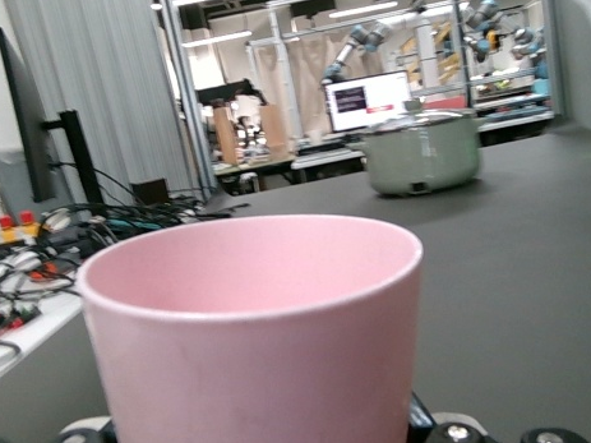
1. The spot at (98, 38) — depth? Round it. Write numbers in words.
Two hundred sixty-four centimetres.
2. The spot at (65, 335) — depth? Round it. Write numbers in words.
Fifty-nine centimetres.
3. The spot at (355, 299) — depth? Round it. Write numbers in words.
Eight centimetres.
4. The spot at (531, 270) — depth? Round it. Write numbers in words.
Forty-eight centimetres.
